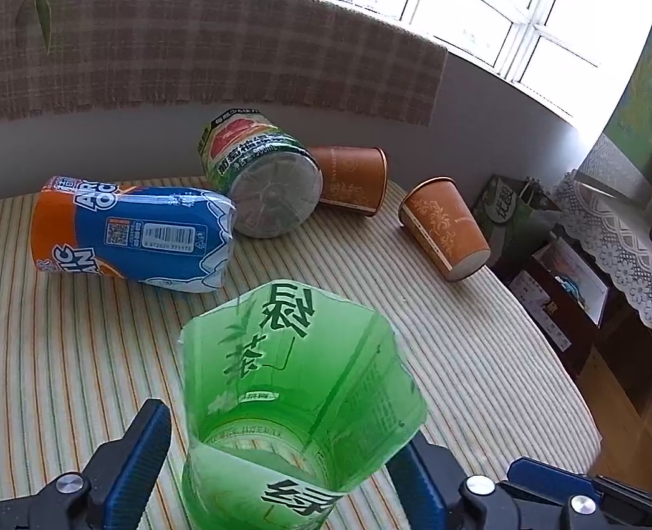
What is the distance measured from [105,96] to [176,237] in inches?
7.96

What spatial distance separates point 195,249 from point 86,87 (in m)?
0.22

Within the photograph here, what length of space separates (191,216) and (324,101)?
28.8cm

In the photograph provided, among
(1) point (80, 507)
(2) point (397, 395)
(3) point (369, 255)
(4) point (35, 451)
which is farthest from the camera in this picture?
(3) point (369, 255)

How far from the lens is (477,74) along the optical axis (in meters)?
0.52

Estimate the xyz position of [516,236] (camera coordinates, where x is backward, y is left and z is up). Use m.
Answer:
(-0.721, -0.393, 0.068)

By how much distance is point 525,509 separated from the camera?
2.73 inches

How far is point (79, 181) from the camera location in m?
0.20

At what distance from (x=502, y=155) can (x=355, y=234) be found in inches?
20.45

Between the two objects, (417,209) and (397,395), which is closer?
(397,395)

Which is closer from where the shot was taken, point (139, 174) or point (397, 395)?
point (397, 395)

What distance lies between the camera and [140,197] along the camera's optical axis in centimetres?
20.7

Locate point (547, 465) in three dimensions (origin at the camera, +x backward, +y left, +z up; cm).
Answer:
(-17.0, -13.1, -10.6)

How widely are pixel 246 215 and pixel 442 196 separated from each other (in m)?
0.19

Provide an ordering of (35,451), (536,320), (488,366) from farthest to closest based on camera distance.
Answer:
(536,320)
(488,366)
(35,451)

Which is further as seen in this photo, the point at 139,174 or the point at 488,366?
the point at 139,174

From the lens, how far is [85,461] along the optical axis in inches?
5.59

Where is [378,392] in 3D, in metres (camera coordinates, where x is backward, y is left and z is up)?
(-0.104, -0.016, -0.036)

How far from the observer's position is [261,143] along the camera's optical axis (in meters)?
0.27

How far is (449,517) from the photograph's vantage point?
0.222ft

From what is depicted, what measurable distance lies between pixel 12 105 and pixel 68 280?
192mm

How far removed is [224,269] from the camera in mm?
229

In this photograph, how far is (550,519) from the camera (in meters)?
0.07
